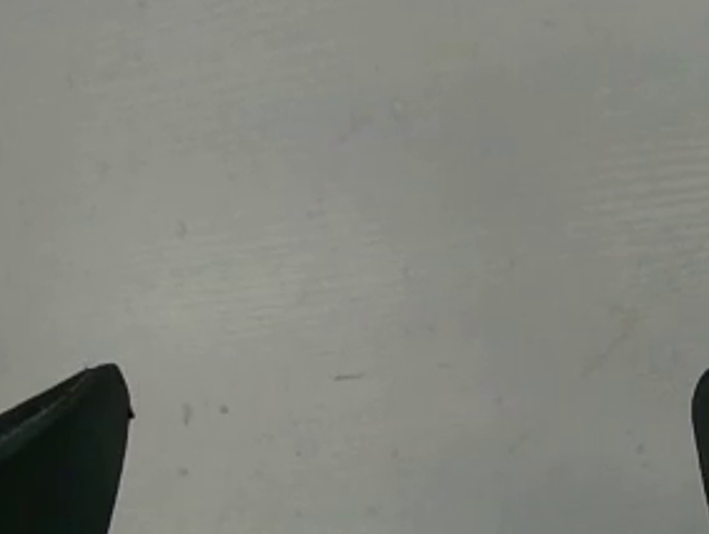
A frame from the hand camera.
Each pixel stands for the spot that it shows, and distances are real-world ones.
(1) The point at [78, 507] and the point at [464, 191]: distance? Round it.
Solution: Roughly 0.21 m in a straight line.
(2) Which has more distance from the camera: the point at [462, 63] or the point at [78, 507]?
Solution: That would be the point at [462, 63].
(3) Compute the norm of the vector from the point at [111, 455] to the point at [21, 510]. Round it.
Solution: Best guess: 0.03 m.
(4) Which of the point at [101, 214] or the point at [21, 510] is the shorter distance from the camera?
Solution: Going with the point at [21, 510].
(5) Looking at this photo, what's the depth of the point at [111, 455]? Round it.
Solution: Close to 0.14 m.
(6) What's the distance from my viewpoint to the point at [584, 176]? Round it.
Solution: I'd estimate 0.30 m.
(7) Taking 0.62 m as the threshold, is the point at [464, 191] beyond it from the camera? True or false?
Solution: false
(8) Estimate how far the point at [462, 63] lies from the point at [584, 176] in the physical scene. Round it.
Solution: That's roughly 0.05 m.
